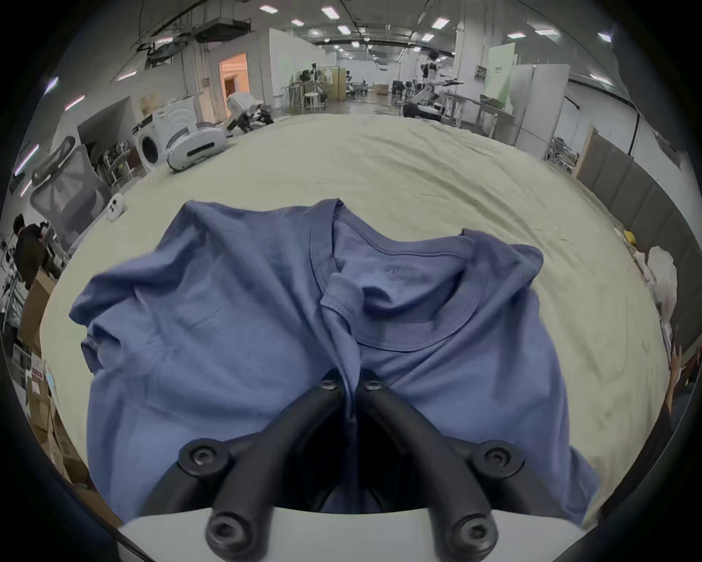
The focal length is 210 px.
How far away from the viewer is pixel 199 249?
0.162 meters

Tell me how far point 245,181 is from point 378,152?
0.759 feet

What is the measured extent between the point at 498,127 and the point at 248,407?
4.712 m

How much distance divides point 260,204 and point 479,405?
27.0 cm

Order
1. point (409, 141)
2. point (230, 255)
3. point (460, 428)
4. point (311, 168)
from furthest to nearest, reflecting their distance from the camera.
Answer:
point (409, 141) > point (311, 168) > point (230, 255) > point (460, 428)

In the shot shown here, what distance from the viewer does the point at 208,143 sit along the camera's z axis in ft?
1.181

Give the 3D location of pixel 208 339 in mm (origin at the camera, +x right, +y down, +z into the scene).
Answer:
(-97, 39, 116)

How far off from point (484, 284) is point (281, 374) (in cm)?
14.9

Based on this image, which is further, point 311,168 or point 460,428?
point 311,168

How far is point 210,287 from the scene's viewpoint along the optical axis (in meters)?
0.141

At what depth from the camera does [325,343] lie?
0.365 ft

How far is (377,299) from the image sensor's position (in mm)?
126

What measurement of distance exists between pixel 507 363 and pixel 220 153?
645 mm

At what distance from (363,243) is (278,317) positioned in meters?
0.082

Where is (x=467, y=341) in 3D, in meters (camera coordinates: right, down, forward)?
(0.072, 0.038, 0.112)

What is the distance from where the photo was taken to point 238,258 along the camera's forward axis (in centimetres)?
14.4

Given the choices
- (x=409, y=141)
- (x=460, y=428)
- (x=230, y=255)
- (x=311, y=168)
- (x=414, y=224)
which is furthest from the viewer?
(x=409, y=141)

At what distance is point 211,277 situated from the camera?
0.146 m

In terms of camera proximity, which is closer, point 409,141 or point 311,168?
point 311,168

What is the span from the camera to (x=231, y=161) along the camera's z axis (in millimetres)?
337

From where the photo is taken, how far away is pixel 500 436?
0.076 meters

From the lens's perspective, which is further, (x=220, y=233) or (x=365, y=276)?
(x=220, y=233)

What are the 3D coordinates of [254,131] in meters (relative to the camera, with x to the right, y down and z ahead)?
(-0.328, -0.505, 0.530)
